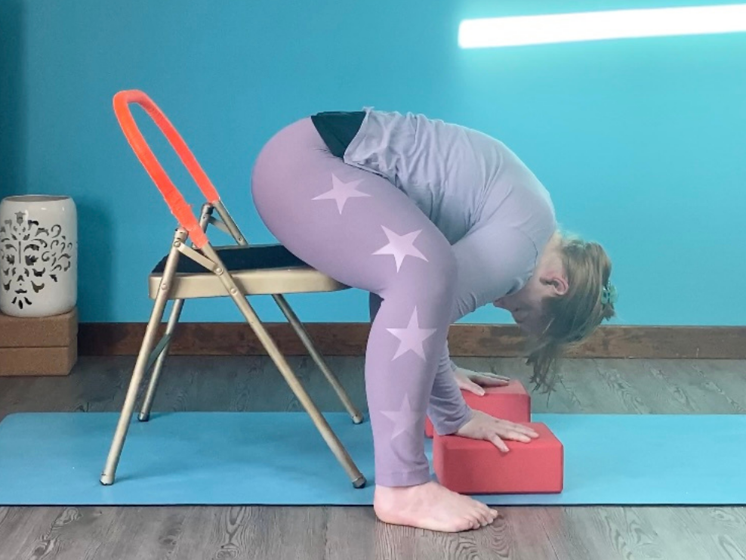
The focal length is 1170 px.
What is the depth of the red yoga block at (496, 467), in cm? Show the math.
Edges: (433, 459), (563, 457)
Real span ≈ 27.9 cm
Apparent span = √((563 − 433)² + (459 − 457)²) = 130 px
Depth = focal length × real span / apparent span = 1170 × 27.9 / 130 = 251.1 cm
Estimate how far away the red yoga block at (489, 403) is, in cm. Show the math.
Edges: (425, 421), (531, 407)
Real span ≈ 25.4 cm
Apparent span = √((531 − 425)² + (421 − 407)²) = 107 px
Depth = focal length × real span / apparent span = 1170 × 25.4 / 107 = 277.7 cm
